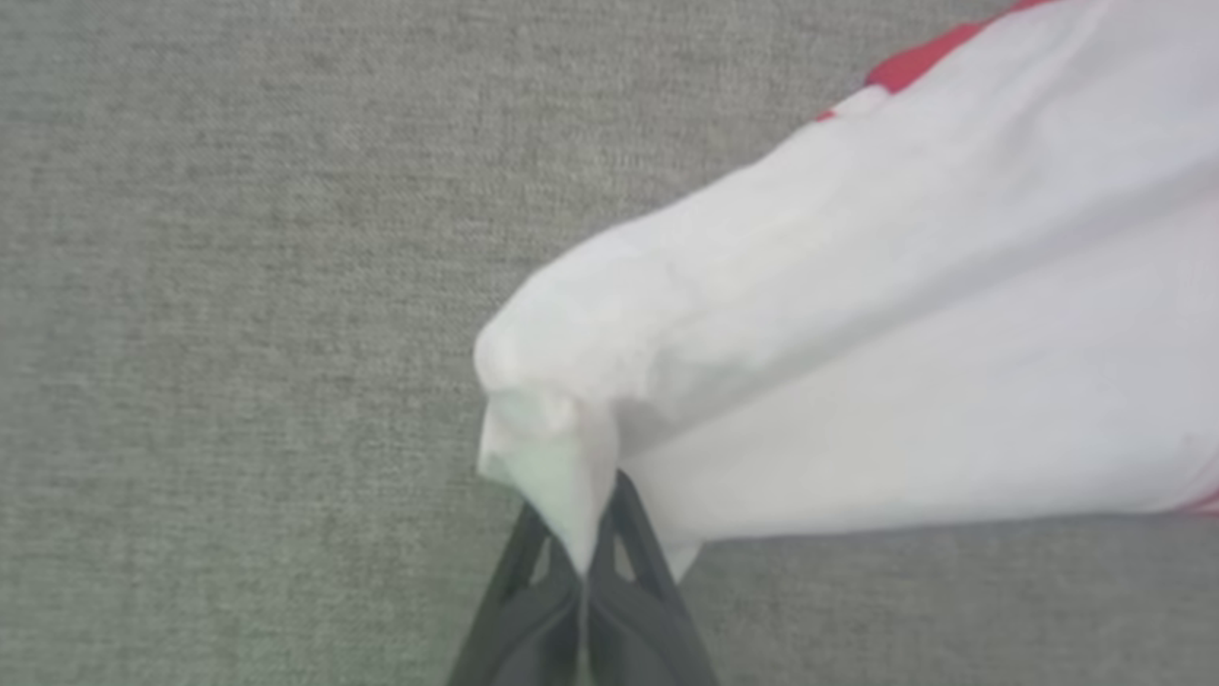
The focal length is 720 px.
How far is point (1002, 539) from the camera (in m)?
0.118
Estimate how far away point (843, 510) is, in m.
0.108
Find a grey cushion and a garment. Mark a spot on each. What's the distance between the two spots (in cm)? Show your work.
Grey cushion: pixel (129, 189), depth ~ 11.9 cm
Garment: pixel (1121, 276), depth ~ 10.5 cm
Difference in the image plane ~ 16.0 cm
Depth difference = 11.9 - 10.5 = 1.4 cm
Total distance = sqrt(difference in the image plane**2 + depth difference**2) = sqrt(16.0**2 + 1.4**2) = 16.1 cm
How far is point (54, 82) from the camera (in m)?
0.123
